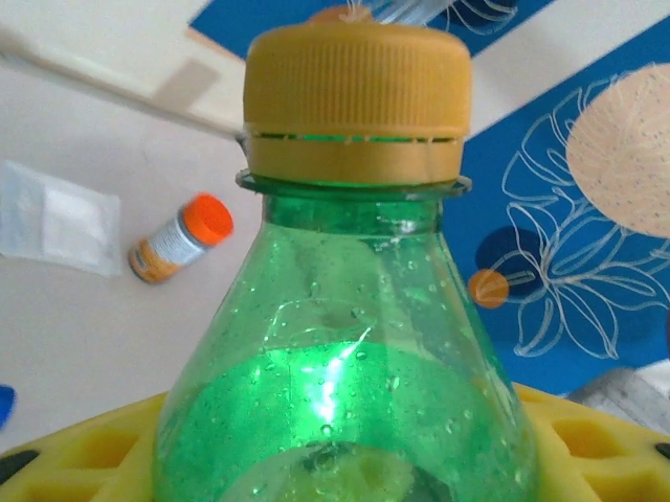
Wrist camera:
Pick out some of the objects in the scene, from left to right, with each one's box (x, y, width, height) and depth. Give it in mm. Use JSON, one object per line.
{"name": "clear plastic packet", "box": [0, 161, 120, 115], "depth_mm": 375}
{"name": "blue plastic object", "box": [0, 385, 16, 45], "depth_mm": 260}
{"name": "orange-capped pill bottle", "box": [128, 193, 105, 90], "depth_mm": 396}
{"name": "blue floral fabric", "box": [444, 18, 226, 375], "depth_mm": 595}

